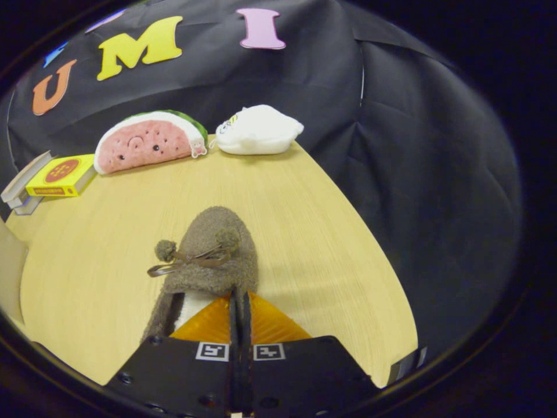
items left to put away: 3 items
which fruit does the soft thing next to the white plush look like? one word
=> watermelon
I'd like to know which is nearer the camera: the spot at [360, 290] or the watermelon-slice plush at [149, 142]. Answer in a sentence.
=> The closer one is the spot at [360, 290].
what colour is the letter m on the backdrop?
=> the letter m is yellow.
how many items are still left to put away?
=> there are 3 items left to put away.
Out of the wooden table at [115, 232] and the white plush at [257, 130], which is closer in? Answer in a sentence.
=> That would be the wooden table.
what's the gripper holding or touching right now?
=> looks like a fuzzy slipper
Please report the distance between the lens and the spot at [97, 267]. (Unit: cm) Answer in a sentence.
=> I'd estimate 14.4 cm.
